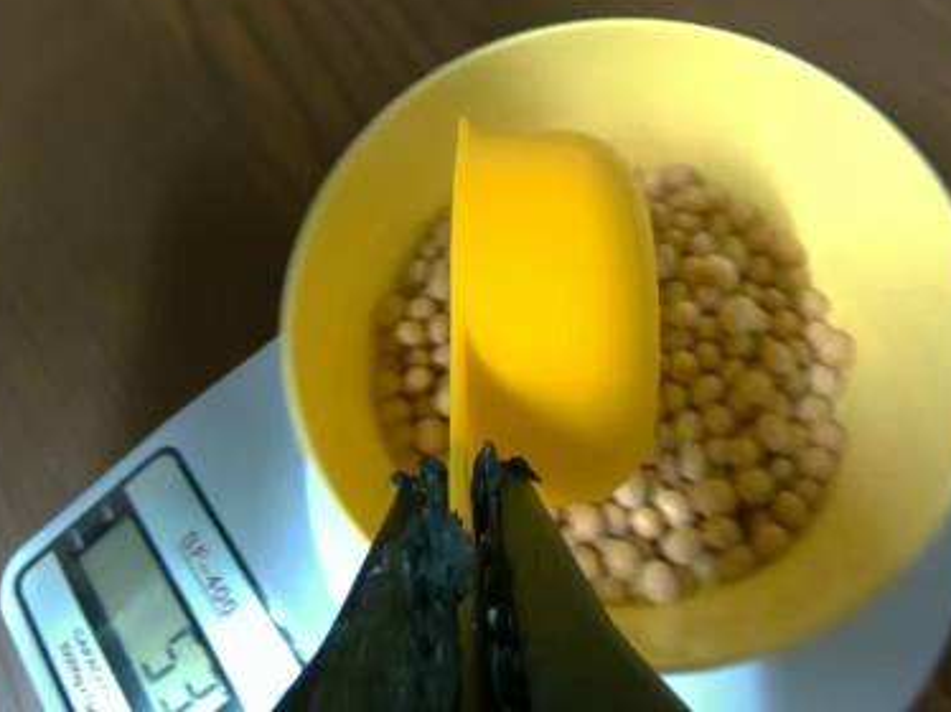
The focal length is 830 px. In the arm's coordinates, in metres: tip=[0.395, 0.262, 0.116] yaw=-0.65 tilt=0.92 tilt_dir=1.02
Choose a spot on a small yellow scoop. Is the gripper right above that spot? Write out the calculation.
Small yellow scoop: at (555, 275)
Where the gripper would land: (509, 622)
Offset right in the picture: about 0.014 m
Offset up in the picture: about 0.036 m
Picture right, in the arm's axes = (cos(yaw), sin(yaw)) = (cos(-0.65), sin(-0.65)) = (0.796, -0.605)
Picture up, in the arm's axes = (-sin(yaw), cos(yaw)) = (0.605, 0.796)
Move = offset right * picture right + offset up * picture up = 0.014 * (0.796, -0.605) + 0.036 * (0.605, 0.796) = (0.033, 0.020) m
Target = tip + move = (0.395, 0.262) + (0.033, 0.020) = (0.428, 0.282) m
Length of the move = sqrt(0.033^2 + 0.020^2) = 0.039 m
Lined up (within 0.02 m)? 0.039 >= 0.02, so no
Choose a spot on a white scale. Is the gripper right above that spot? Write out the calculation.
White scale: at (176, 586)
Where the gripper would land: (509, 622)
Offset right in the picture: about -0.080 m
Offset up in the picture: about 0.007 m
Picture right, in the arm's axes = (cos(yaw), sin(yaw)) = (cos(-0.65), sin(-0.65)) = (0.796, -0.605)
Picture up, in the arm's axes = (-sin(yaw), cos(yaw)) = (0.605, 0.796)
Move = offset right * picture right + offset up * picture up = -0.080 * (0.796, -0.605) + 0.007 * (0.605, 0.796) = (-0.059, 0.054) m
Target = tip + move = (0.395, 0.262) + (-0.059, 0.054) = (0.336, 0.316) m
Length of the move = sqrt((-0.059)^2 + 0.054^2) = 0.080 m
Lined up (within 0.02 m)? 0.080 >= 0.02, so no
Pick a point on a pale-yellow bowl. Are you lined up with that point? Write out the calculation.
Pale-yellow bowl: at (695, 97)
Where the gripper would land: (509, 622)
Offset right in the picture: about 0.046 m
Offset up in the picture: about 0.094 m
Picture right, in the arm's axes = (cos(yaw), sin(yaw)) = (cos(-0.65), sin(-0.65)) = (0.796, -0.605)
Picture up, in the arm's axes = (-sin(yaw), cos(yaw)) = (0.605, 0.796)
Move = offset right * picture right + offset up * picture up = 0.046 * (0.796, -0.605) + 0.094 * (0.605, 0.796) = (0.093, 0.047) m
Target = tip + move = (0.395, 0.262) + (0.093, 0.047) = (0.488, 0.309) m
Length of the move = sqrt(0.093^2 + 0.047^2) = 0.104 m
Lined up (within 0.02 m)? 0.104 >= 0.02, so no
